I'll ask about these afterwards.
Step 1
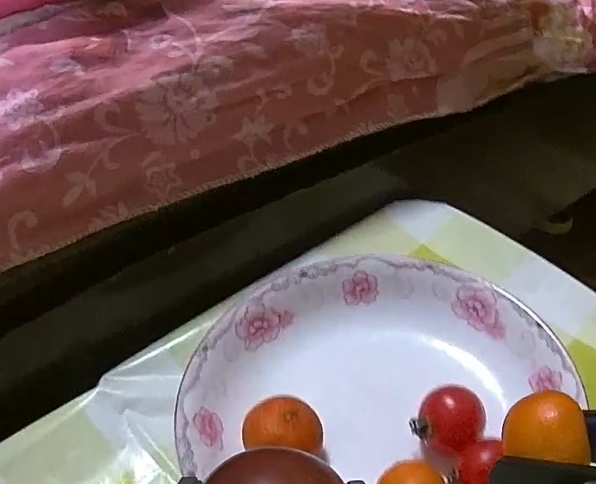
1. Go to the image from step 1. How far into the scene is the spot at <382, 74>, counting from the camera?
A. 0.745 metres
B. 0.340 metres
B. 0.340 metres
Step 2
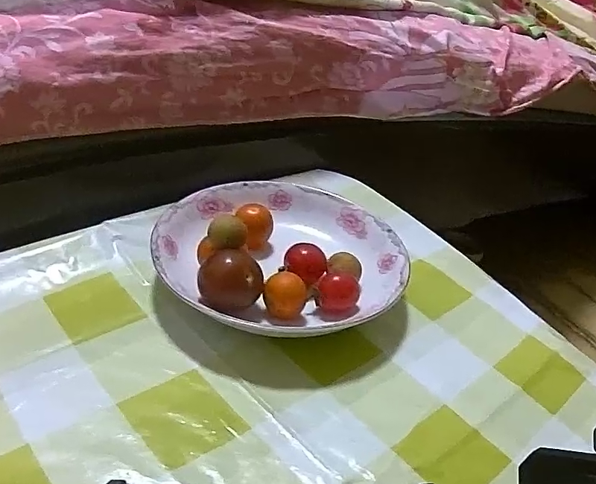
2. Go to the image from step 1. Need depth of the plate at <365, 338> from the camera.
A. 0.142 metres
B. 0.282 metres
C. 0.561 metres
B. 0.282 metres
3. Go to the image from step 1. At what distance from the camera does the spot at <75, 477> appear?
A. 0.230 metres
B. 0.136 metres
A. 0.230 metres
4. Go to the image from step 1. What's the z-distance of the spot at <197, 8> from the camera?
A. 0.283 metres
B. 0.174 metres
A. 0.283 metres
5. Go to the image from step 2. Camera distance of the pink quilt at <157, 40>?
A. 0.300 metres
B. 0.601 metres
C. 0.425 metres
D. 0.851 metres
C. 0.425 metres
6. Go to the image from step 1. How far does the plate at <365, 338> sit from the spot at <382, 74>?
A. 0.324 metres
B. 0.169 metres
B. 0.169 metres
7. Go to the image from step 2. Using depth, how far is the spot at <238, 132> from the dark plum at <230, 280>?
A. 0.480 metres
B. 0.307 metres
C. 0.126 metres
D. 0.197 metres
D. 0.197 metres
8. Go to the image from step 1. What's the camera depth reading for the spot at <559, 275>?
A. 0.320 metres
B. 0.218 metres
A. 0.320 metres
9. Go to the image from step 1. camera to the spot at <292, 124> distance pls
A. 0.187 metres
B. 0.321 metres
B. 0.321 metres
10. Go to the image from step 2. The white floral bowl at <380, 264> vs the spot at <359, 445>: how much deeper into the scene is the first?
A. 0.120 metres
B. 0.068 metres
A. 0.120 metres
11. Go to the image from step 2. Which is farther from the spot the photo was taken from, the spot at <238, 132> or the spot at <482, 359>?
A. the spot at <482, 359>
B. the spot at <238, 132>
B. the spot at <238, 132>
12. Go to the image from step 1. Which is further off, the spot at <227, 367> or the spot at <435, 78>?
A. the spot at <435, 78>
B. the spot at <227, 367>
A. the spot at <435, 78>
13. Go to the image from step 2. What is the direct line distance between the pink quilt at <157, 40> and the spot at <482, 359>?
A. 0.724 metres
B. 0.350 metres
B. 0.350 metres
